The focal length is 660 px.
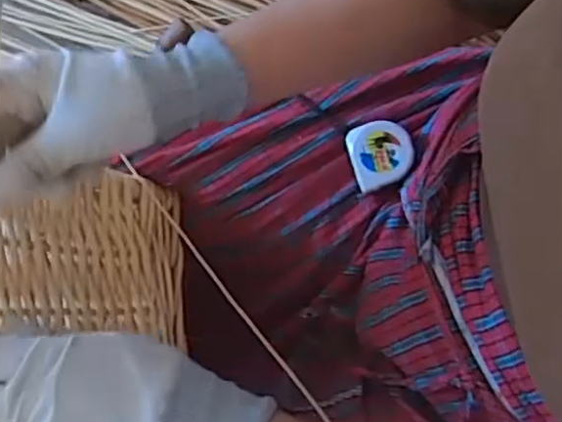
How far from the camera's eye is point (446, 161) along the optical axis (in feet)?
1.510

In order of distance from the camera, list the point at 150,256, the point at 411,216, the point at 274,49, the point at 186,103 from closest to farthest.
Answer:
the point at 186,103, the point at 274,49, the point at 411,216, the point at 150,256

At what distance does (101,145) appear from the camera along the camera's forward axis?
1.220 feet

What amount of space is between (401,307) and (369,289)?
46 millimetres

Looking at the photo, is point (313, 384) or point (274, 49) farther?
point (313, 384)

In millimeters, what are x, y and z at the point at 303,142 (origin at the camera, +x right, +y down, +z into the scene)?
(19, -58, 549)

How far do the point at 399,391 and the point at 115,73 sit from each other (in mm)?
307

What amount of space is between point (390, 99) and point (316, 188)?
10.1 cm

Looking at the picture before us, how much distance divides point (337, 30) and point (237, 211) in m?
0.189

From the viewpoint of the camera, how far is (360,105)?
0.561 meters

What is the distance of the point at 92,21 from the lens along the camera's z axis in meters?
0.967

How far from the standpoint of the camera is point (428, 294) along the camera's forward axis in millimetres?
466

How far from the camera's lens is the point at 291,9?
1.430 feet

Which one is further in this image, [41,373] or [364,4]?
[364,4]

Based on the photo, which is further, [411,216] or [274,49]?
[411,216]

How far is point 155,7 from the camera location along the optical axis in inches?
37.70

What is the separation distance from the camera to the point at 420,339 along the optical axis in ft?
1.558

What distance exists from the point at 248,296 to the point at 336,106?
0.627 ft

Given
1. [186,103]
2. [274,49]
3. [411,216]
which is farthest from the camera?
[411,216]

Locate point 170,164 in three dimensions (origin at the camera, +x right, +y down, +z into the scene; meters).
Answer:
(-0.093, -0.039, 0.550)

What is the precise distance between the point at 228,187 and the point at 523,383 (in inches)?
10.62

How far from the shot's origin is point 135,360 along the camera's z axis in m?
0.364

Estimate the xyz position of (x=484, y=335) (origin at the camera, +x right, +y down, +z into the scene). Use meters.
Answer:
(0.130, 0.079, 0.430)
